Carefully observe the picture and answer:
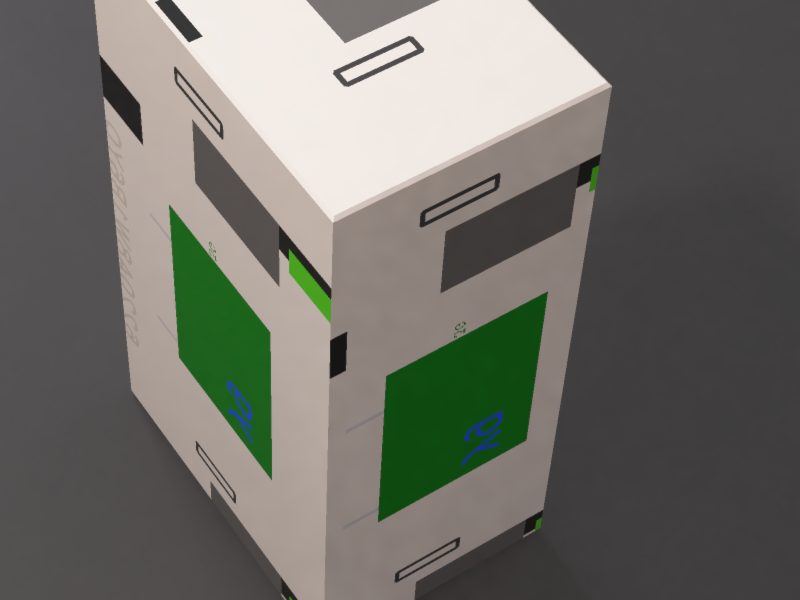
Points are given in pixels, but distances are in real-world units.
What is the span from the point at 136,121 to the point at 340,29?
2.52 inches

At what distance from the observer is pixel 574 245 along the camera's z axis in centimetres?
47.9

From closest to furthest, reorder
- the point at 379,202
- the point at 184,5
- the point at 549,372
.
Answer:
the point at 379,202
the point at 184,5
the point at 549,372

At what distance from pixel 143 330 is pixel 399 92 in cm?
14.3

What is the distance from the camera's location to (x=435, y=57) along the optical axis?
1.460 feet

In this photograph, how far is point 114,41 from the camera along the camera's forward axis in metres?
0.481

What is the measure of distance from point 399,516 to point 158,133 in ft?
0.348

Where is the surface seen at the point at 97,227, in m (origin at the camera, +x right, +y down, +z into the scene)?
(-0.084, -0.020, 0.626)

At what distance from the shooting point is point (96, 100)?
65.5cm

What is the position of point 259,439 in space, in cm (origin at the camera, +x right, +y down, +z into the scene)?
(-3.2, 3.2, 51.6)

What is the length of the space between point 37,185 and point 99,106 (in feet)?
0.111

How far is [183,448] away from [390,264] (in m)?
0.149

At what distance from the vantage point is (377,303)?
1.472 feet

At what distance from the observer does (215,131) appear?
452mm

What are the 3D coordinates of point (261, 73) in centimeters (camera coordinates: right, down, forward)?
(-2.7, -4.4, 44.1)

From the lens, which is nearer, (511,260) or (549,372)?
(511,260)

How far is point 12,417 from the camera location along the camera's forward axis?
586 mm

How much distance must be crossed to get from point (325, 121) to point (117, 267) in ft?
0.644

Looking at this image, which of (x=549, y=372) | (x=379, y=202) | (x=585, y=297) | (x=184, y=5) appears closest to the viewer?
(x=379, y=202)

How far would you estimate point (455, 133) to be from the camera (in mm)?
433

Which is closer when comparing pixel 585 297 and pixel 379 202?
pixel 379 202

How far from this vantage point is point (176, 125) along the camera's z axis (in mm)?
470

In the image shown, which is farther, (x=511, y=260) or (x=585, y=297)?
(x=585, y=297)
